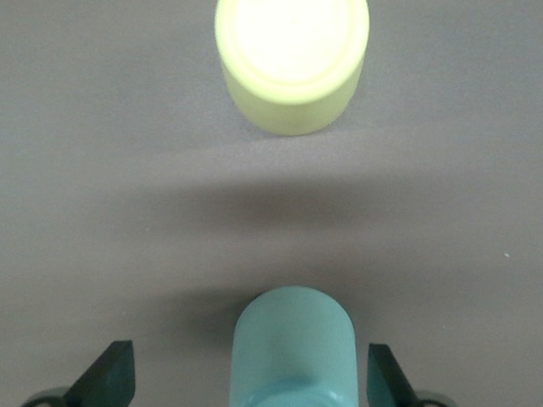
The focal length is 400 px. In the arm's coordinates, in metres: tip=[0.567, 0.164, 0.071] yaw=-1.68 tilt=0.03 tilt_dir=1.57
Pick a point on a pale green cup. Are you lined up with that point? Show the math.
Pale green cup: pixel (291, 372)
Where the gripper would land: (265, 296)
Gap right in the image ~ 0.015 m
Gap up in the image ~ -0.008 m
Image right, in the arm's axes = (cos(yaw), sin(yaw)) = (cos(-1.68), sin(-1.68)) = (-0.109, -0.994)
Image up, in the arm's axes = (-sin(yaw), cos(yaw)) = (0.994, -0.109)
Move = gap right * image right + gap up * image up = 0.015 * (-0.109, -0.994) + (-0.008) * (0.994, -0.109) = (-0.010, -0.014) m
Target = tip + move = (0.567, 0.164) + (-0.010, -0.014) = (0.557, 0.150) m
Distance to move = sqrt((-0.010)**2 + (-0.014)**2) = 0.017 m
Lined up (within 0.02 m)? 0.017 < 0.02, so yes
